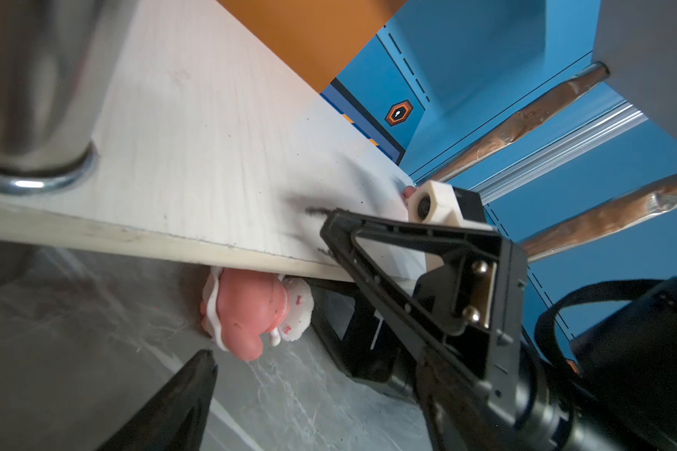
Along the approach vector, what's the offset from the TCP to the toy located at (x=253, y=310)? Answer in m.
0.032m from the fingertips.
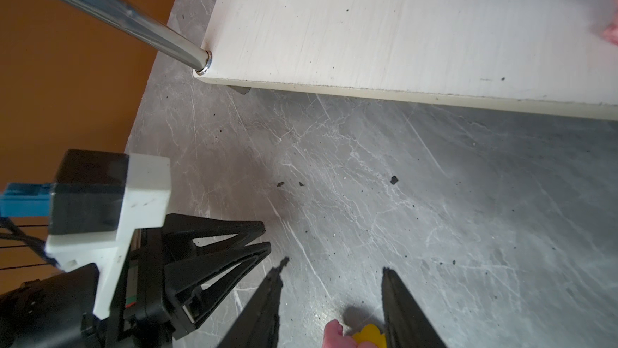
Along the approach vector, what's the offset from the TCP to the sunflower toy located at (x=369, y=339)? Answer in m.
0.041m from the fingertips.
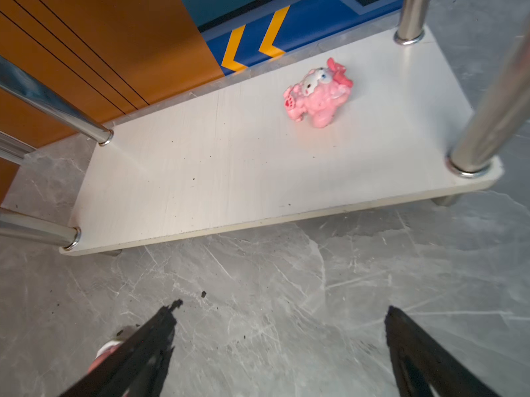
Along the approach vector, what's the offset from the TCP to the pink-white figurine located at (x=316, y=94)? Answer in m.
0.166m from the fingertips.
